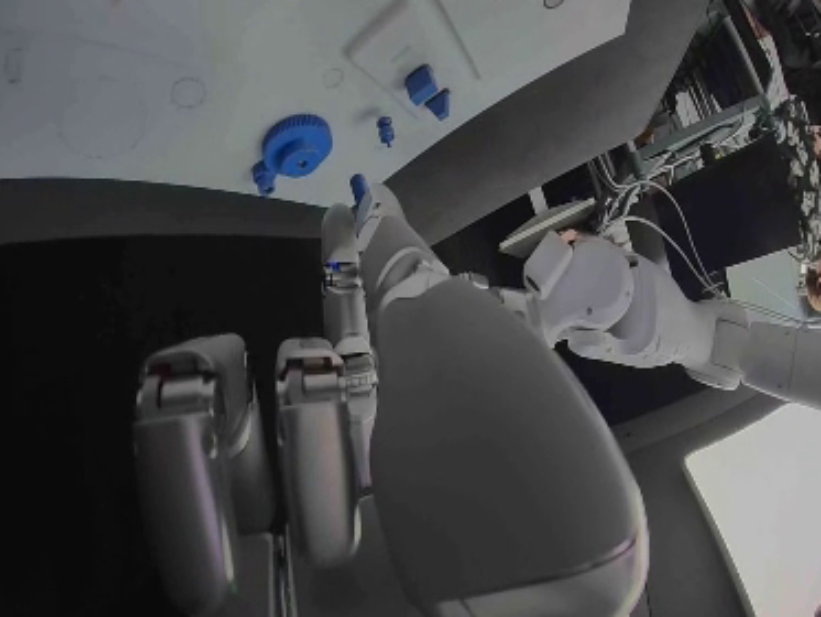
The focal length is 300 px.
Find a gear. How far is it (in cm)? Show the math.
Position in the image: (296, 146)
Endpoints: (296, 115), (296, 177)
Size in pixels = 177 − 115 = 62 px
Real size ≈ 4.6 cm
Depth = focal length × real size ÷ size in pixels = 300 × 4.6 ÷ 62 = 22.3 cm
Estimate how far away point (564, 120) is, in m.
0.402
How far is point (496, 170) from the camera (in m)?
0.513
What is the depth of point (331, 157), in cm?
26.9
